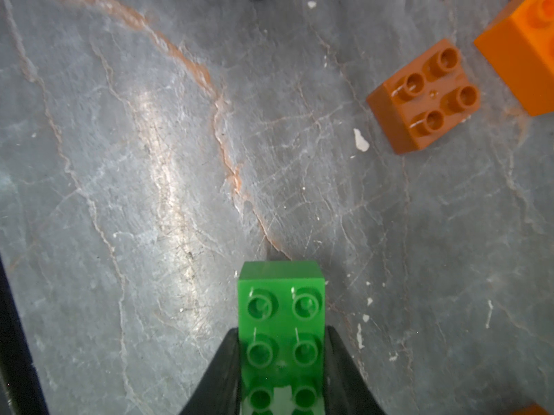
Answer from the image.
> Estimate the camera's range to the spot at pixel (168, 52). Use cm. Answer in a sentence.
In camera coordinates, the spot at pixel (168, 52) has a depth of 11.0 cm.
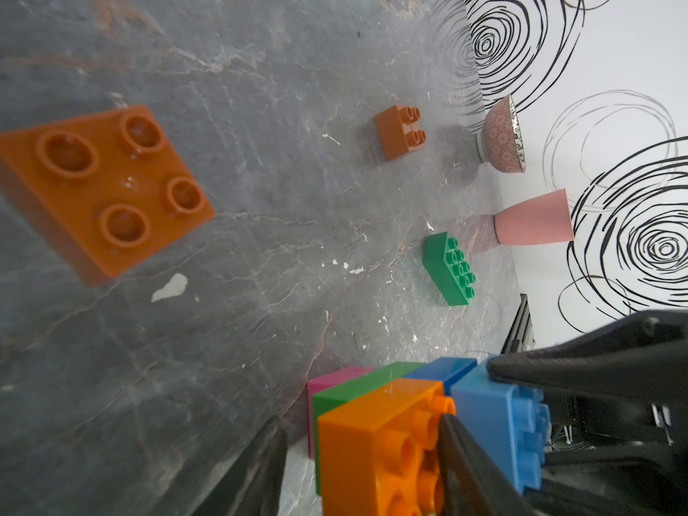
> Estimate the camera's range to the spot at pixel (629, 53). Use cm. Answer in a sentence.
In camera coordinates, the spot at pixel (629, 53) has a depth of 47.3 cm.
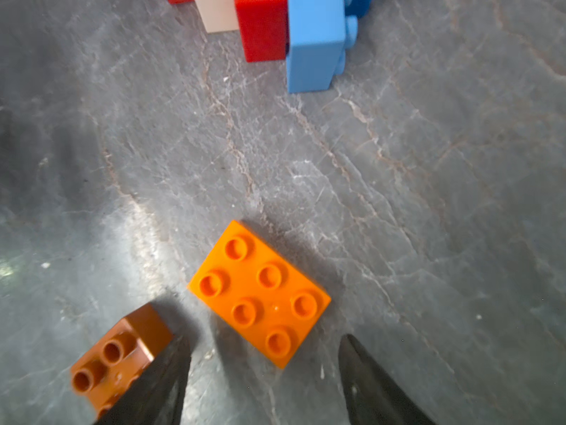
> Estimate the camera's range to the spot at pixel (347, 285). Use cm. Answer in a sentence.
In camera coordinates, the spot at pixel (347, 285) has a depth of 11.2 cm.
